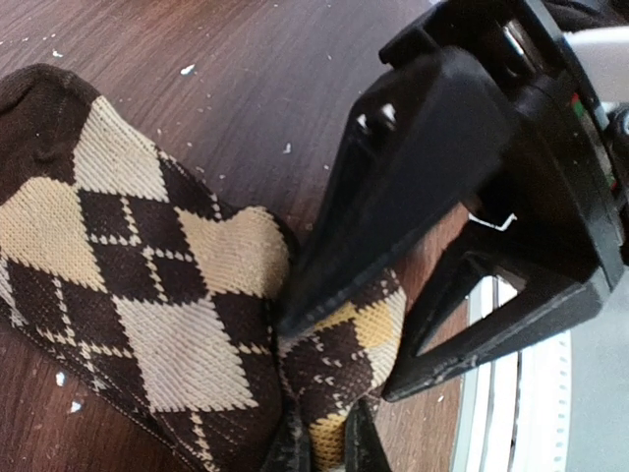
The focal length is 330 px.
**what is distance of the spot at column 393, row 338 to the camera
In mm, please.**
approx. 95 millimeters

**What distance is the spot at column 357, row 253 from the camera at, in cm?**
approx. 7 centimeters

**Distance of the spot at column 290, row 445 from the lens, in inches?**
approx. 3 inches

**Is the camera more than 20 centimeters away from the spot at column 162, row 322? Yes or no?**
no

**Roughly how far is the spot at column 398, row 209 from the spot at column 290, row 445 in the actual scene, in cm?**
approx. 6 centimeters

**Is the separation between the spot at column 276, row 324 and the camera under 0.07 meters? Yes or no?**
no

